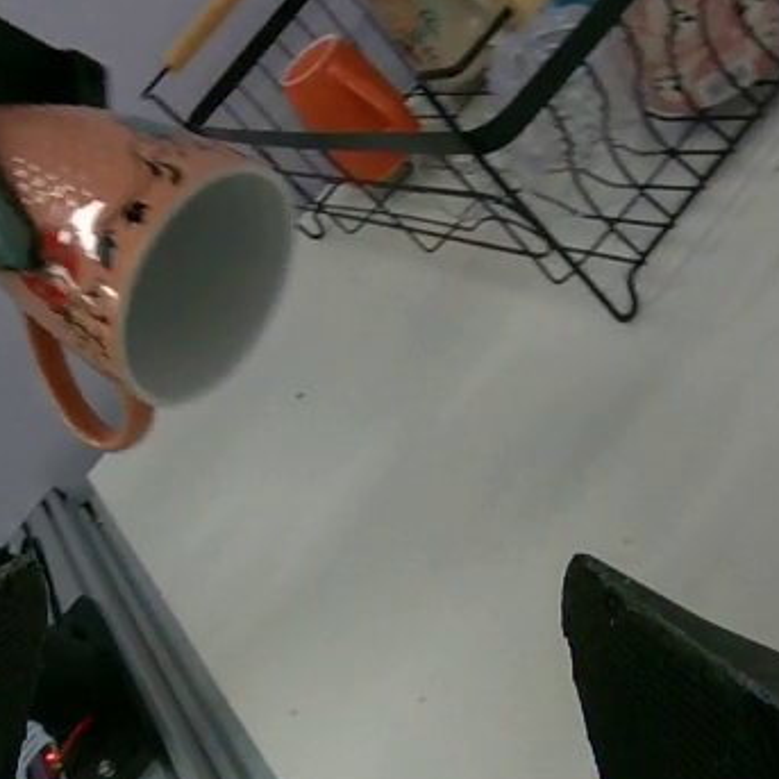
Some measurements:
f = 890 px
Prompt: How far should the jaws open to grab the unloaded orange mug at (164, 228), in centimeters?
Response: 9.2 cm.

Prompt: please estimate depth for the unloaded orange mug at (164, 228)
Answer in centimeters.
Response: 24.2 cm.

